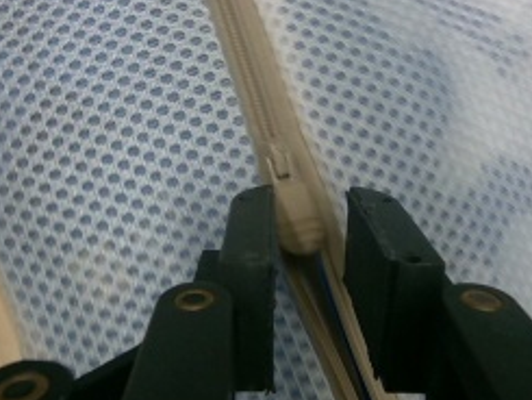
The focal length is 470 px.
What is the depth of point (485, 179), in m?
0.12
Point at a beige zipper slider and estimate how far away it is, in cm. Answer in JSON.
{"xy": [300, 229], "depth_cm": 9.9}
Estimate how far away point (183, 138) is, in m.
0.11
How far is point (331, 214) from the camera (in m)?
0.10
